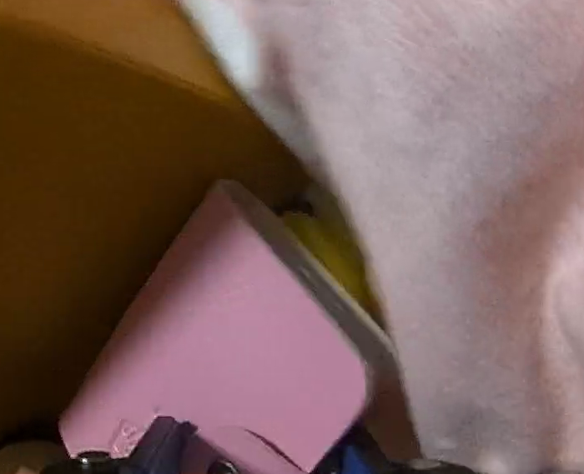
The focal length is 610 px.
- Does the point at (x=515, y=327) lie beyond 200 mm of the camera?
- No
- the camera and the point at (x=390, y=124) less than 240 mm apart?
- Yes
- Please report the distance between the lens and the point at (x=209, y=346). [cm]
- 14.8 cm
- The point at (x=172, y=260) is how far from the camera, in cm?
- 16.1 cm
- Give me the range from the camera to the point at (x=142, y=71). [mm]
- 126 mm
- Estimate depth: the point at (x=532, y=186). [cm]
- 8.8 cm
